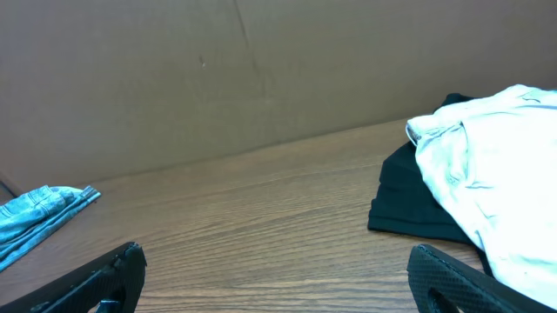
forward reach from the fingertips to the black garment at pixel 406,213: 8.2 inches
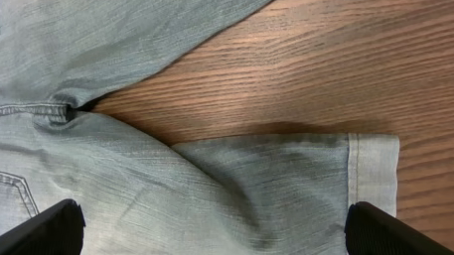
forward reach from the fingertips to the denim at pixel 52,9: 8.8 inches
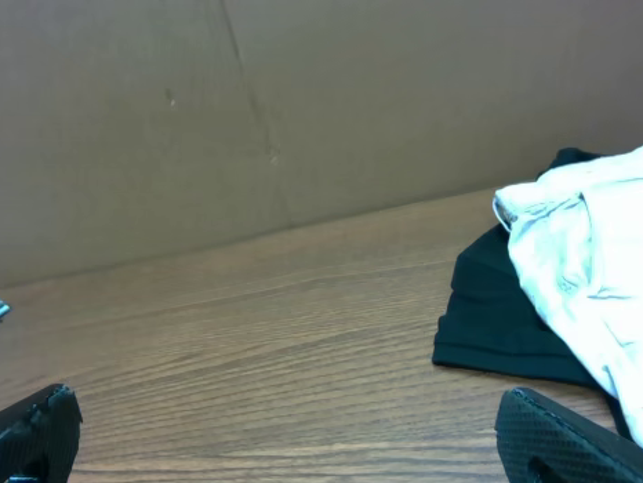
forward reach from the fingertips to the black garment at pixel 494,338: 8.2 inches
